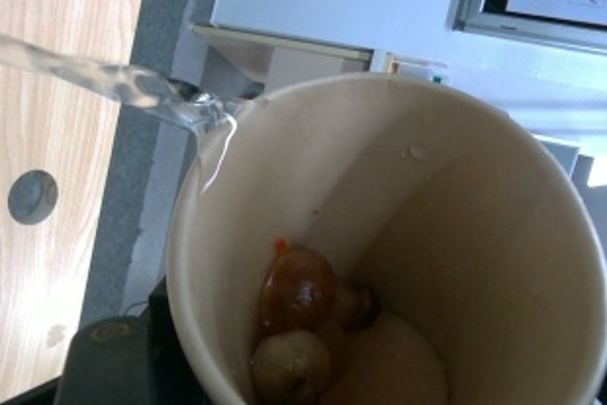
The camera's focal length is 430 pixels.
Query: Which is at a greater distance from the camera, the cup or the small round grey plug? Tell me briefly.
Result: The farther one is the small round grey plug.
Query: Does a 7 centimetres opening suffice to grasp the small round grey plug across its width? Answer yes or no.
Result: Yes.
